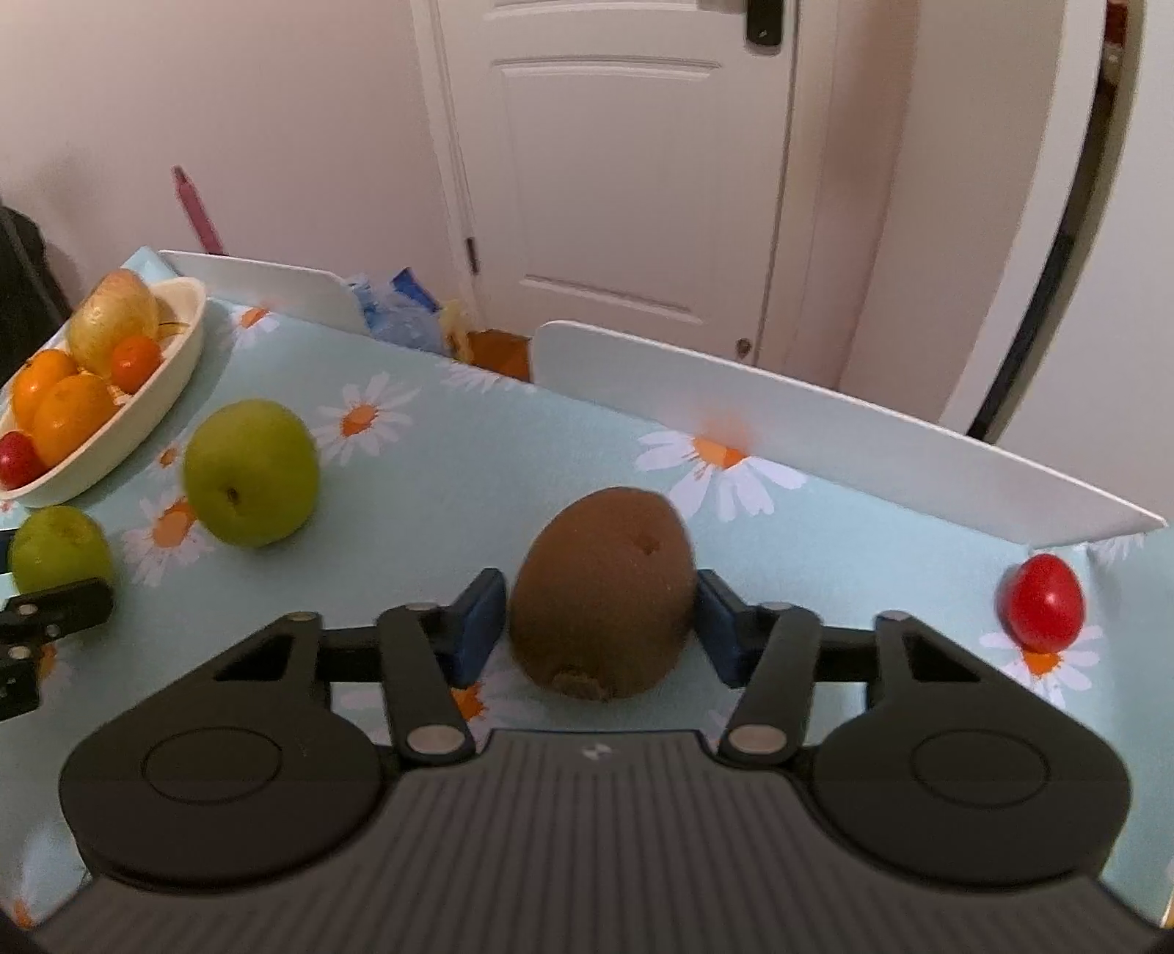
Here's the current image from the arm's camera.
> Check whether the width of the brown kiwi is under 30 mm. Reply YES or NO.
NO.
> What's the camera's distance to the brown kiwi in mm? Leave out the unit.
125
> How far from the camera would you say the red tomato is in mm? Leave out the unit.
128
